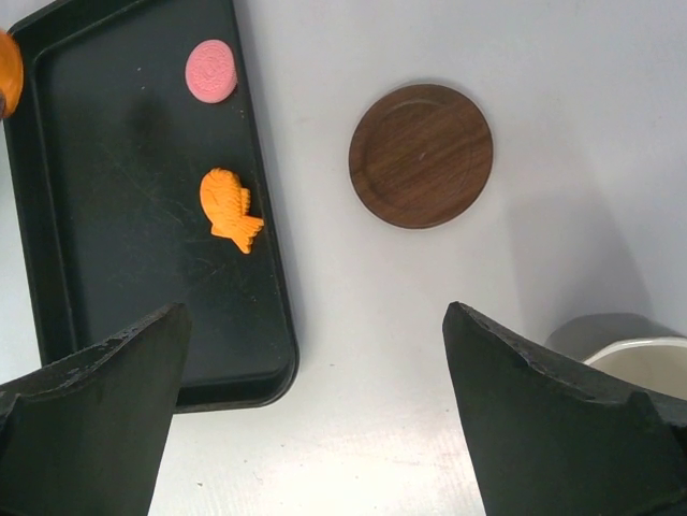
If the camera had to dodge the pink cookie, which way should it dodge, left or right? right
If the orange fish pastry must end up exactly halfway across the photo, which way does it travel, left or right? right
